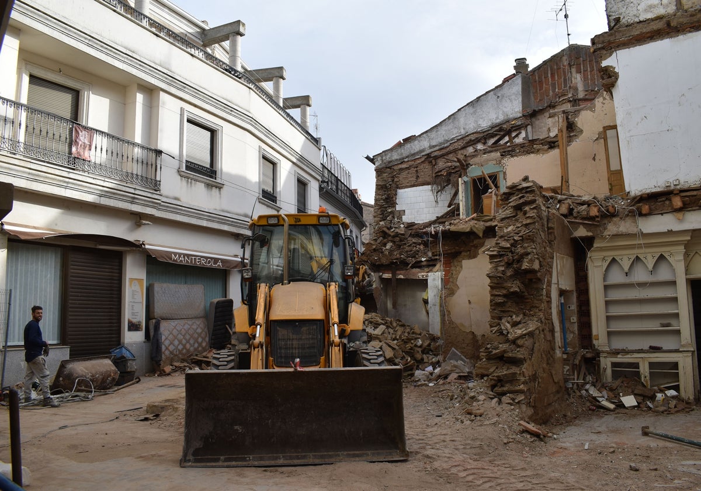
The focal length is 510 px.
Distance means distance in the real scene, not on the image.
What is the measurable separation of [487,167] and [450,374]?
333 inches

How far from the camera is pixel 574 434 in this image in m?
7.48

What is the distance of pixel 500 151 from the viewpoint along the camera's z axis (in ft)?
53.6

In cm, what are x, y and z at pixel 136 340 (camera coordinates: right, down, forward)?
(-527, 234, 1262)

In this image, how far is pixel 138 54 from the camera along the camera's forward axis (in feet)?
43.5

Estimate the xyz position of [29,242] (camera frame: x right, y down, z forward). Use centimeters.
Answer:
(-662, -5, 1055)

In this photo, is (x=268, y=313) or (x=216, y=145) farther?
(x=216, y=145)

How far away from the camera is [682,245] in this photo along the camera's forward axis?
983cm

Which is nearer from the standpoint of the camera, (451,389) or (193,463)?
(193,463)

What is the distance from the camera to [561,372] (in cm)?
917

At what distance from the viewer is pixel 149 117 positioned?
13.8 m

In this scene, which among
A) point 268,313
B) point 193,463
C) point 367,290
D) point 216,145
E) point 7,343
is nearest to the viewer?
point 193,463

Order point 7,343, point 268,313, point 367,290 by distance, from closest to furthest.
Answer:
point 268,313
point 367,290
point 7,343

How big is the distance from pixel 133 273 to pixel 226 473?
29.5ft

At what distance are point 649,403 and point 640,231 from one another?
3261 mm

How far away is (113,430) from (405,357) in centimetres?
652

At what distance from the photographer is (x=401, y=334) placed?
43.6 feet

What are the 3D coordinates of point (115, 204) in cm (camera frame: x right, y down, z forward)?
(-553, -96, 1204)

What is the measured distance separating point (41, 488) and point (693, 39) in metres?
13.0

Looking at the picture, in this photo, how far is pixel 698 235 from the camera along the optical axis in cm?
987

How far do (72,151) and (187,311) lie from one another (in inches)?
195

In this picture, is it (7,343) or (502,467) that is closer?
(502,467)

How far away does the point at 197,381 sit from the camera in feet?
17.5
